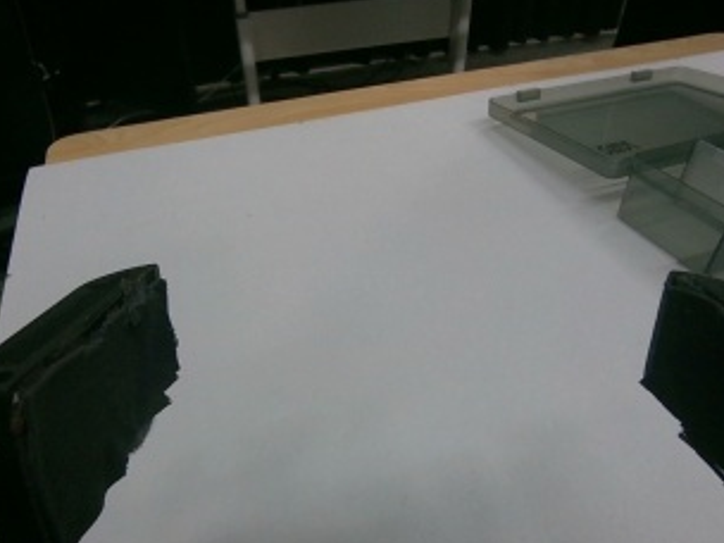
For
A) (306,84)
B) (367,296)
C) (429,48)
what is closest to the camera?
(367,296)

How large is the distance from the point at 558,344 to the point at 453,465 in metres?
0.081

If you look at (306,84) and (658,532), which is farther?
(306,84)

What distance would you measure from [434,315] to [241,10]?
1.520m

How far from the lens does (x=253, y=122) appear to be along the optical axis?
457 millimetres

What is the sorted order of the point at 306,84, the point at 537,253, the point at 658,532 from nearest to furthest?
the point at 658,532, the point at 537,253, the point at 306,84

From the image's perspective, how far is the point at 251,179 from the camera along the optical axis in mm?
348

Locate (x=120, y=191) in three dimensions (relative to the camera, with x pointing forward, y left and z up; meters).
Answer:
(0.337, 0.159, 0.052)

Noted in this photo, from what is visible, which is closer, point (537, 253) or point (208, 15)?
point (537, 253)

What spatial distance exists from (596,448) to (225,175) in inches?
10.82

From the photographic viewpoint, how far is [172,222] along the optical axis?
0.311 meters

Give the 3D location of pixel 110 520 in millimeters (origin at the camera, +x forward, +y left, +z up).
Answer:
(176, 87, -86)

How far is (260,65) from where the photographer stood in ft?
6.648

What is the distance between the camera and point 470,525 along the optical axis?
17.4 cm

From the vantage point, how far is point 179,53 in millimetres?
1478

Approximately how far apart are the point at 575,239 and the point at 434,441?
0.158 m

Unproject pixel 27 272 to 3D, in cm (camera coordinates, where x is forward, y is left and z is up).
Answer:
(27.6, 18.1, -0.1)

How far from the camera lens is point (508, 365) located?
0.739 ft

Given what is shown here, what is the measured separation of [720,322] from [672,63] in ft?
1.803

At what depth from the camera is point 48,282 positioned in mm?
270

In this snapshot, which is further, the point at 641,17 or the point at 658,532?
the point at 641,17

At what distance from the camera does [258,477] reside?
0.616ft

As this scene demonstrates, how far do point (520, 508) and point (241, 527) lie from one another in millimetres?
96
